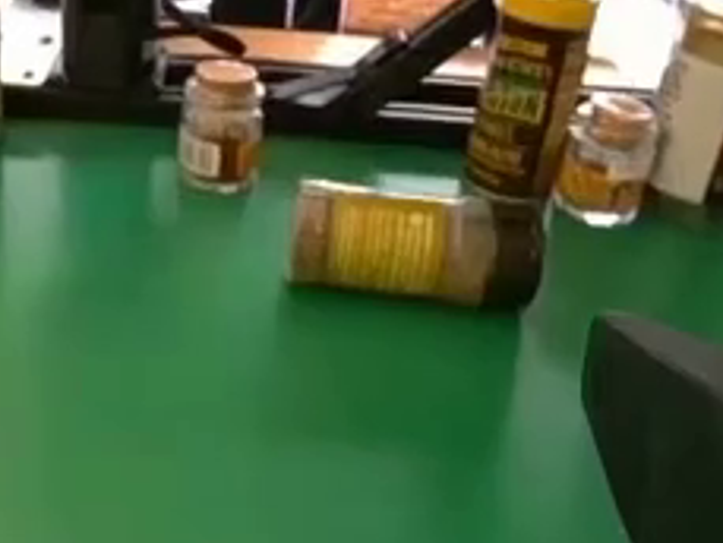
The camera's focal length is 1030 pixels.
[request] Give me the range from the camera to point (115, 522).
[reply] Roughly 12.8 in
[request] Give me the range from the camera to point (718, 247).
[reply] Roughly 21.0 in
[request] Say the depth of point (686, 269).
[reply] Roughly 20.1 in
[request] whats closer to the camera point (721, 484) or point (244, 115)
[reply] Point (721, 484)
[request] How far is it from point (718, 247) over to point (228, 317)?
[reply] Roughly 10.0 in
